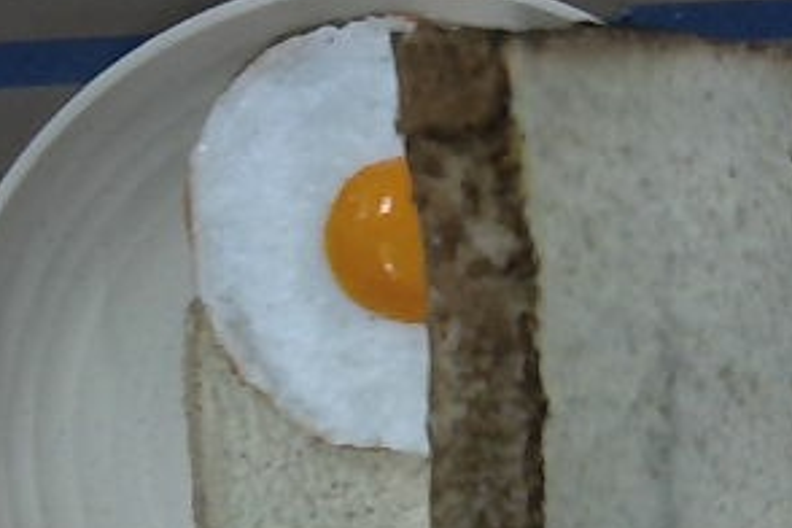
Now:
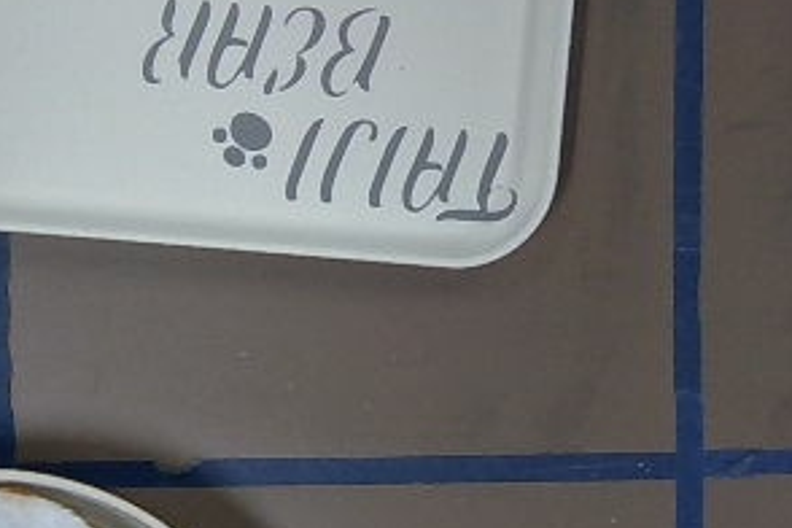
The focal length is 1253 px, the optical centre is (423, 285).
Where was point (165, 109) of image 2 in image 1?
out of view
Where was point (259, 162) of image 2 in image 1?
out of view
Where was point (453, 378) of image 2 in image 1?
out of view
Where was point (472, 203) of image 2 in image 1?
out of view
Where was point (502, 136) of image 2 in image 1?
out of view
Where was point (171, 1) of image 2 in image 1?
out of view
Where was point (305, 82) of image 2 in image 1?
out of view
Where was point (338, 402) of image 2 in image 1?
out of view
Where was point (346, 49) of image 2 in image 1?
out of view
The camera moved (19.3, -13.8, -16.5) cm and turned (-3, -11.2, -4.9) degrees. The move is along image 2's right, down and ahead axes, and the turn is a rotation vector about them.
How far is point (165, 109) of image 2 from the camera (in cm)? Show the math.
Same point in image 1: out of view, so can't triangulate
Estimated depth: about 43.5 cm
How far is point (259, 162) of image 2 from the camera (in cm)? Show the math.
Same point in image 1: out of view, so can't triangulate
Estimated depth: about 43.7 cm
